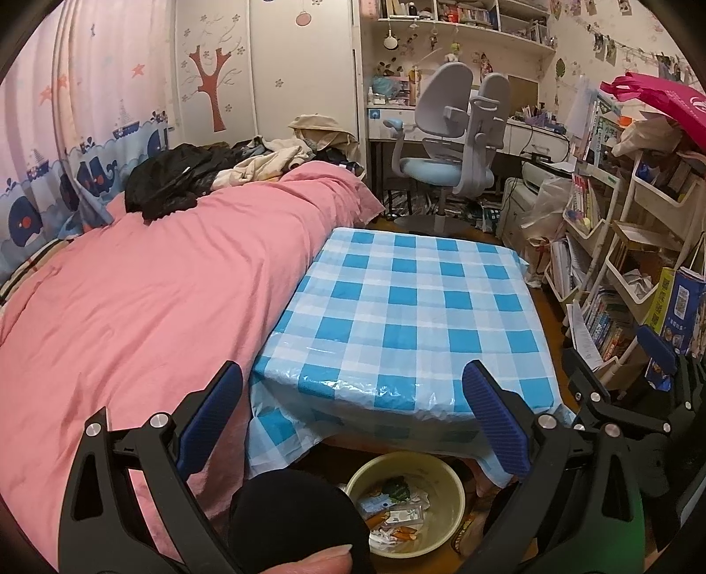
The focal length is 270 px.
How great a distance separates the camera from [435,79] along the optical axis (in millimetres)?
690

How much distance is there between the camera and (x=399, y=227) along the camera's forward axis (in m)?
1.35

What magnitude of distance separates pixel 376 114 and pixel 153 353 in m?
1.48

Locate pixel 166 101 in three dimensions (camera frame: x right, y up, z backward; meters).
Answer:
(-1.205, 1.211, -1.143)

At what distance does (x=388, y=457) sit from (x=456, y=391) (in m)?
0.20

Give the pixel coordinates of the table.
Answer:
(411, 305)

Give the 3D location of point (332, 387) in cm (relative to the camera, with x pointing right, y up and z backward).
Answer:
(-2.7, -14.1, -36.9)

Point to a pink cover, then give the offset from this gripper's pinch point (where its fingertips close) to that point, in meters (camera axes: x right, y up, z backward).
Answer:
(133, 309), offset (-0.472, -0.014, -0.318)

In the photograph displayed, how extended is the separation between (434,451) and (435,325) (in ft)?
0.77

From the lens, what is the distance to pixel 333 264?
62.1 cm

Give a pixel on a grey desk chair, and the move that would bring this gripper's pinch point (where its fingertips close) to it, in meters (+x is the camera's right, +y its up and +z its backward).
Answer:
[459,146], offset (0.407, 0.564, -0.736)

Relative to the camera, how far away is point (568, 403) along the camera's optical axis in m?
0.68

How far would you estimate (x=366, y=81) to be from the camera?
3.883 feet

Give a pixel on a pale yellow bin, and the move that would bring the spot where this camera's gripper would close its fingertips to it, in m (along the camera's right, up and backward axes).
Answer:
(455, 495), offset (0.193, -0.351, -0.238)

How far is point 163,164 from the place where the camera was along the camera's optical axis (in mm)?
930

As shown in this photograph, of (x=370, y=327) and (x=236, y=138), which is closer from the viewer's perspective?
(x=370, y=327)

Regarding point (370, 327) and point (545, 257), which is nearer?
point (370, 327)

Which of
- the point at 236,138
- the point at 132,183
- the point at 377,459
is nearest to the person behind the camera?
the point at 377,459

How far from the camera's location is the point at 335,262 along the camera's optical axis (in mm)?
629

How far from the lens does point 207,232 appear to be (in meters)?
0.70

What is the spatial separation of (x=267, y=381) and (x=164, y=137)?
5.530ft
